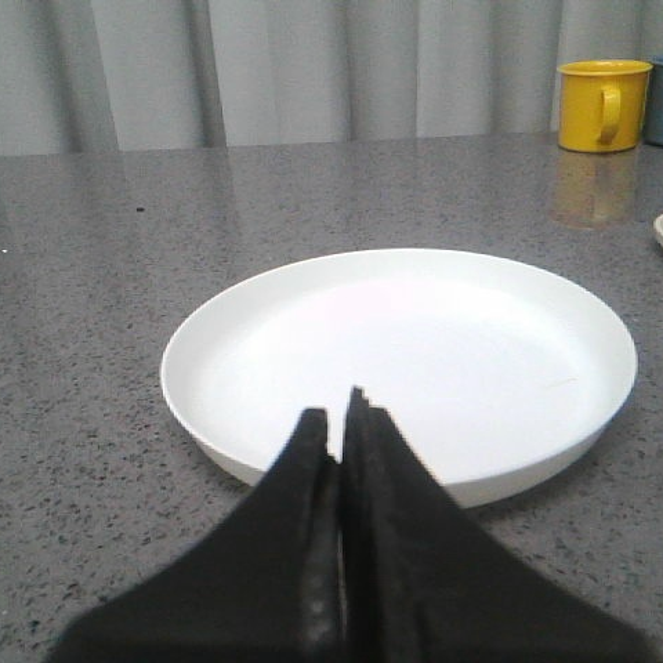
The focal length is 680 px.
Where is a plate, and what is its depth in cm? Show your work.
Location: (499, 365)
Edges: (167, 346), (626, 396)
Size in pixels = sqrt((626 - 167)**2 + (396 - 346)**2) = 462 px
Physical size ~ 17.4 cm
Depth = focal length * physical size / size in pixels = 680 * 17.4 / 462 = 25.6 cm
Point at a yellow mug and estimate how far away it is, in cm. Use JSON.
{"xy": [602, 90], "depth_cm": 55.8}
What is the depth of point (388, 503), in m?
0.083
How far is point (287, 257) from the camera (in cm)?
41.7
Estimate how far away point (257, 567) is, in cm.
6.9
